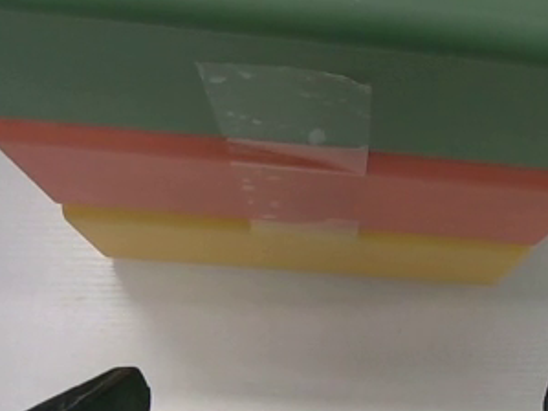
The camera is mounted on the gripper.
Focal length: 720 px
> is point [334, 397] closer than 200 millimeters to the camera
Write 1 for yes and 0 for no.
0
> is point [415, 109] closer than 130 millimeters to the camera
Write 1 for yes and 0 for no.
0
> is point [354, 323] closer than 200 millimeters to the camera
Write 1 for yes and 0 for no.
0
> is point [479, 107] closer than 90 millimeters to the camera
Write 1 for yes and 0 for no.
0
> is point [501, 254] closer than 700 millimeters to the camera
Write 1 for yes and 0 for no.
1
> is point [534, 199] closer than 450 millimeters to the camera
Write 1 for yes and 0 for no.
1
